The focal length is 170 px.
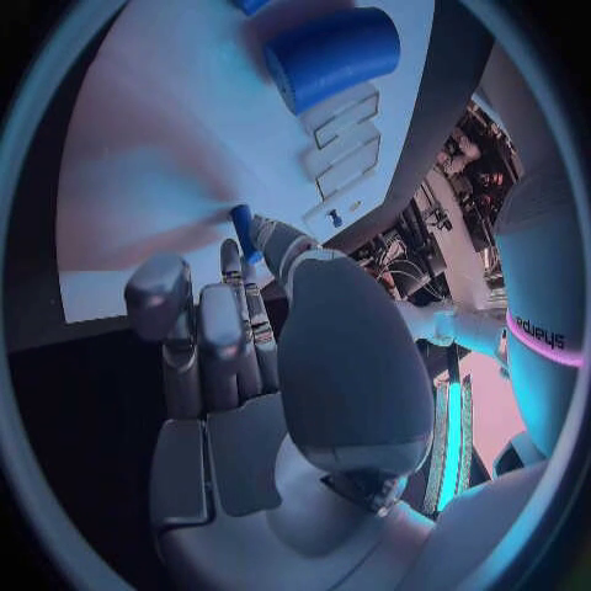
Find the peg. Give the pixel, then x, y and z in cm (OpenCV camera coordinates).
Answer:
[241,228], at (-3.7, -4.1, 11.9)

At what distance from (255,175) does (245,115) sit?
44 millimetres

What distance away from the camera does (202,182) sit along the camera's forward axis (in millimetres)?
92

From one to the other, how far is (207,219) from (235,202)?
0.026 meters

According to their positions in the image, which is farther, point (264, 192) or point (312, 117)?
point (264, 192)

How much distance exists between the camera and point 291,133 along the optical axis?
0.097 meters

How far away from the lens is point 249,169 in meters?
0.106

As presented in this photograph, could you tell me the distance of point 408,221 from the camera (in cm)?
56.6

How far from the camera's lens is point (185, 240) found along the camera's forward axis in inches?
4.89

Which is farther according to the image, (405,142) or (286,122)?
(405,142)

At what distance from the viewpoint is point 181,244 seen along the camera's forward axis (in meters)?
0.124

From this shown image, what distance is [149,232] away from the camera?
91mm

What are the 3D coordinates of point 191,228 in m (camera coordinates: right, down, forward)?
(-0.082, -0.044, 0.118)

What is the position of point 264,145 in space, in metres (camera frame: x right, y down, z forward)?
(-0.018, -0.083, 0.096)

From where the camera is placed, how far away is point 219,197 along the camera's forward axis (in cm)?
11.2

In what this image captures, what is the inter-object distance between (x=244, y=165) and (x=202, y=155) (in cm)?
3.2

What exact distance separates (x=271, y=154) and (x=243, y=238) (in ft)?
0.181

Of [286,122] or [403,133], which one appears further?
[403,133]
